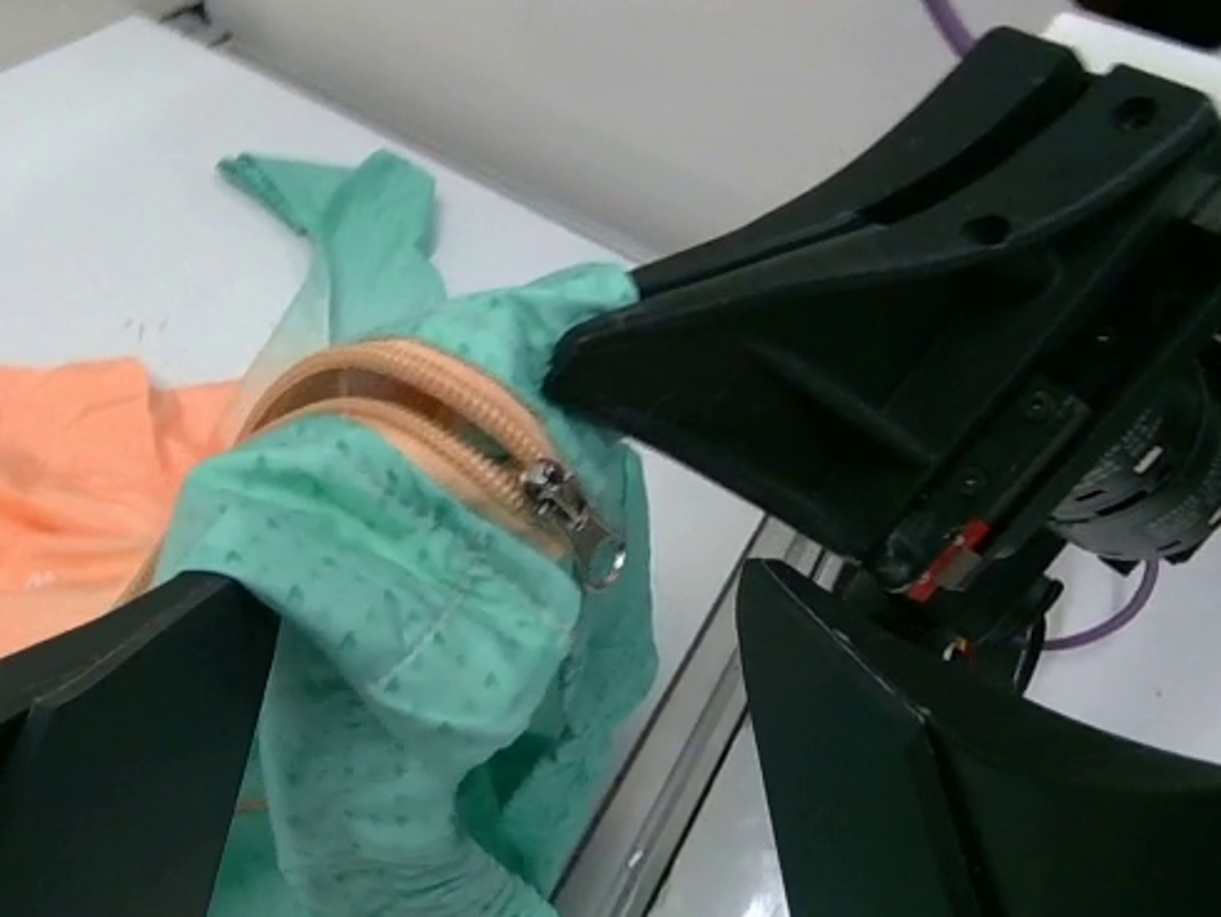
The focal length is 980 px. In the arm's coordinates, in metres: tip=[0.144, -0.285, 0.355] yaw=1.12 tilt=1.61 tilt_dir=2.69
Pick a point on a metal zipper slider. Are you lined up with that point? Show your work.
Metal zipper slider: at (551, 487)
Spot straight below the gripper: (499, 583)
Offset right in the picture ~ 0.006 m
Offset up in the picture ~ 0.013 m
Picture right, in the arm's axes = (cos(yaw), sin(yaw)) = (cos(1.12), sin(1.12)) = (0.436, 0.900)
Picture up, in the arm's axes = (-sin(yaw), cos(yaw)) = (-0.900, 0.436)
Move = offset right * picture right + offset up * picture up = 0.006 * (0.436, 0.900) + 0.013 * (-0.900, 0.436) = (-0.009, 0.011) m
Target = tip + move = (0.144, -0.285) + (-0.009, 0.011) = (0.135, -0.274) m
Length of the move = sqrt((-0.009)**2 + 0.011**2) = 0.014 m
Lined up (within 0.02 m)? 0.014 < 0.02, so yes
